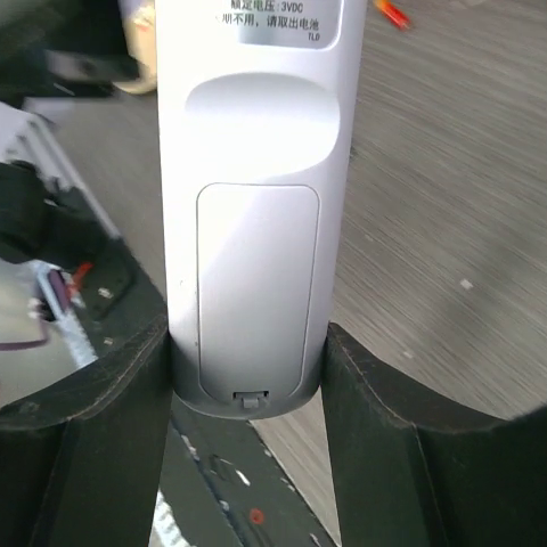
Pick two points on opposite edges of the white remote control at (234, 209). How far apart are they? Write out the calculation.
Actual size ~ 4.3 cm
Edge pixels: (164, 209), (342, 209)
Size in the image = 342 - 164 = 178 px
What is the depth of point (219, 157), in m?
0.097
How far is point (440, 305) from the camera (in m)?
0.308
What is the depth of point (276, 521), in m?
0.325
